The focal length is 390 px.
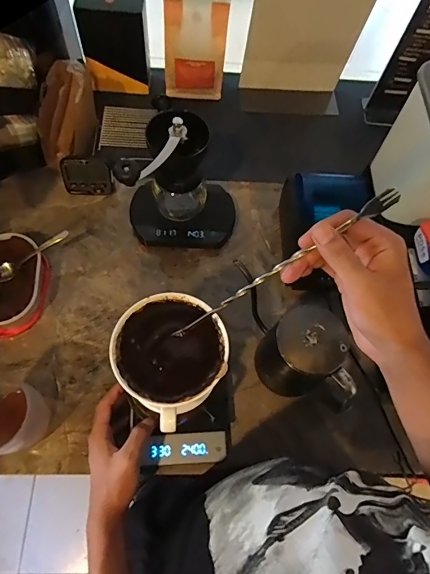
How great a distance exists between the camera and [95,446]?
47.0cm

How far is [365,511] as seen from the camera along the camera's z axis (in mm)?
284

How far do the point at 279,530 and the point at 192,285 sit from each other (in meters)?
0.409

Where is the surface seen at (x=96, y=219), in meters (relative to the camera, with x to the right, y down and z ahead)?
(-0.207, -0.118, 0.673)

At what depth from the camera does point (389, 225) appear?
590 mm

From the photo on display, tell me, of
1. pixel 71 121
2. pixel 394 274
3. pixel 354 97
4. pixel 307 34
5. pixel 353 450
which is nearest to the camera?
pixel 394 274

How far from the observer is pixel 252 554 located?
0.872 ft

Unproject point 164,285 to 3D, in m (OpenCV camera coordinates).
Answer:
(-0.083, -0.003, 0.633)

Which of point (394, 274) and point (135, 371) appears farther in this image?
point (135, 371)

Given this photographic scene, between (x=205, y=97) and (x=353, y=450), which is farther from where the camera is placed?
(x=205, y=97)

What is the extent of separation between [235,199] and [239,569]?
1.890 feet

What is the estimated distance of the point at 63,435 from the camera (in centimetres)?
53.4

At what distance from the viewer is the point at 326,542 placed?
0.249m

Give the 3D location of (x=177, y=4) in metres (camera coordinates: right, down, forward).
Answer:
(-0.064, -0.485, 0.662)

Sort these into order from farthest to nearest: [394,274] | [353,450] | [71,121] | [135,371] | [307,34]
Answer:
1. [307,34]
2. [71,121]
3. [353,450]
4. [135,371]
5. [394,274]

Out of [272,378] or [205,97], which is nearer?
[272,378]

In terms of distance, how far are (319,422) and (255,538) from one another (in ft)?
0.979

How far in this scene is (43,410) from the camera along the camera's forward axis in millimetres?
503

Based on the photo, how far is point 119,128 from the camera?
2.250 ft

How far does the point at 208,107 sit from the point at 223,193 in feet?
0.783

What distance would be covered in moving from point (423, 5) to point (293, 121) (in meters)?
0.274

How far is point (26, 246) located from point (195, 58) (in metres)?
0.469

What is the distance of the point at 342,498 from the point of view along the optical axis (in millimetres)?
300
